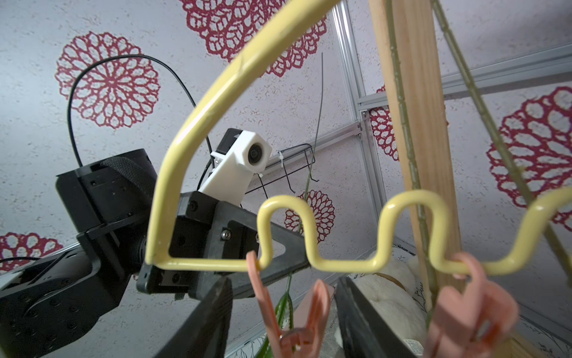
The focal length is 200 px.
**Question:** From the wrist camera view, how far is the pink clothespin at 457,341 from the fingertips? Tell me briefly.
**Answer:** roughly 7.7 centimetres

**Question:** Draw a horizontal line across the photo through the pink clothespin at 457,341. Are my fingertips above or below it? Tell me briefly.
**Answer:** In the photo, the fingertips are above the pink clothespin at 457,341.

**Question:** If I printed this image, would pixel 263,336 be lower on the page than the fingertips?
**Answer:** yes

